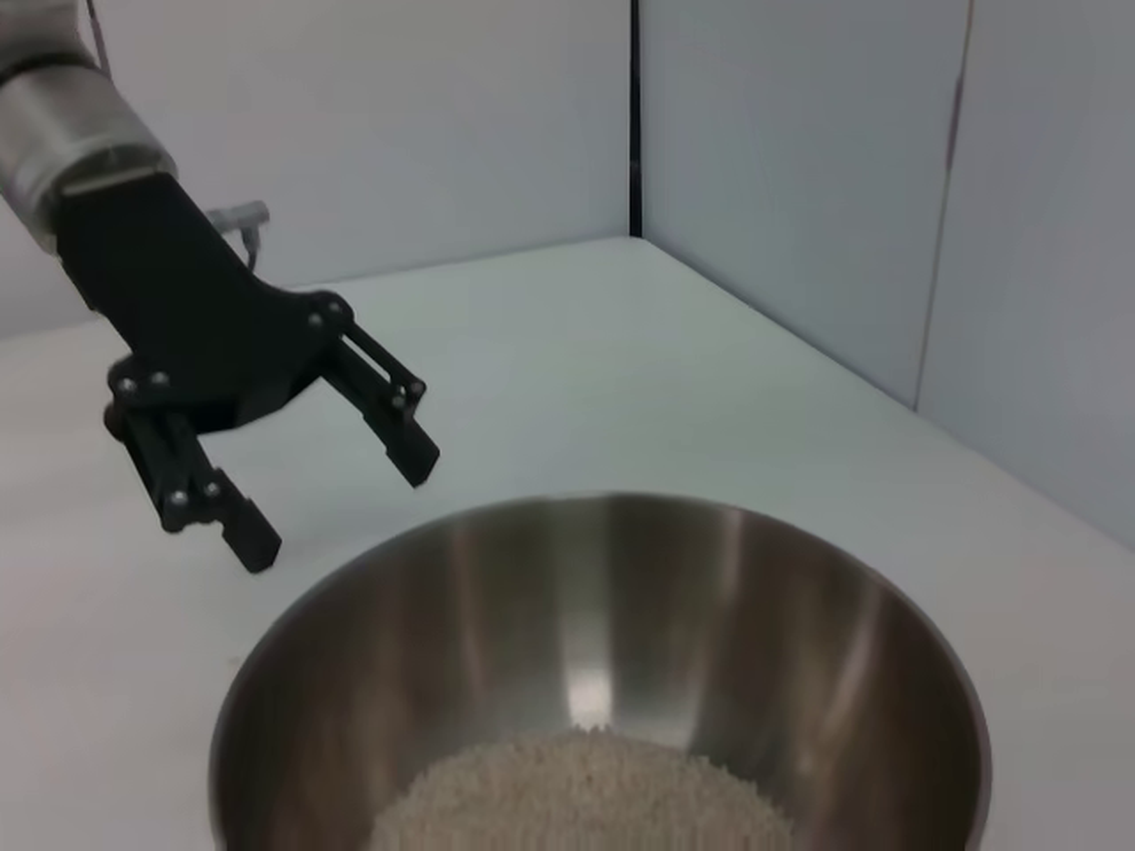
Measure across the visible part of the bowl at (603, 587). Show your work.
Real span ≈ 22.5 cm
Edges: (240, 672), (963, 672)
Span in the image = 963 - 240 = 723 px
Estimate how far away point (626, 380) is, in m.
0.705
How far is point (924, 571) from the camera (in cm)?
52.1
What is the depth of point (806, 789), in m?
0.387
